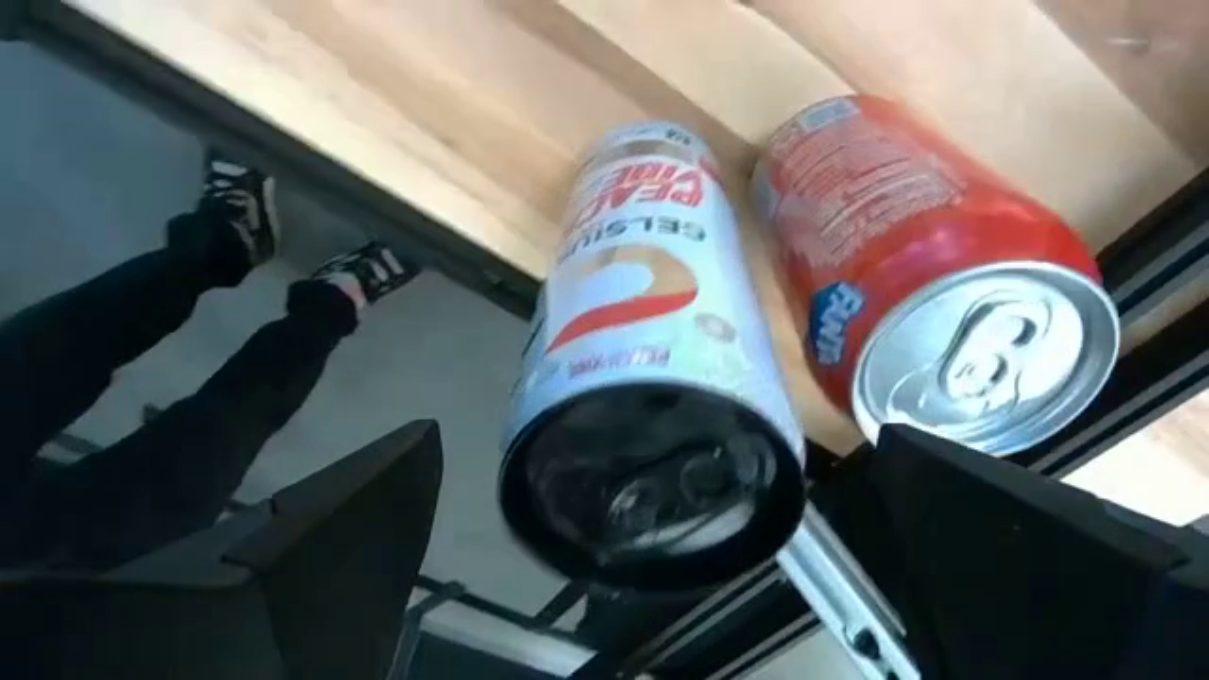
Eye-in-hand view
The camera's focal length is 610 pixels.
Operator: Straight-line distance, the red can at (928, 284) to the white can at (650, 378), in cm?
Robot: 6.6 cm.
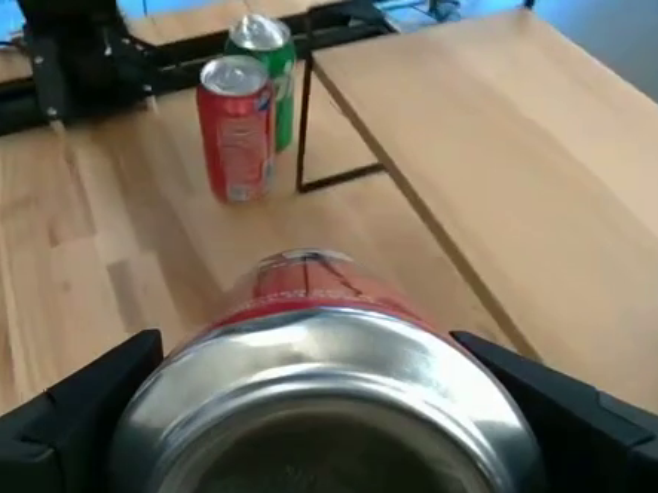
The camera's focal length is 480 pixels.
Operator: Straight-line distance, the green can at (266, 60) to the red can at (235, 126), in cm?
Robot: 7.0 cm.
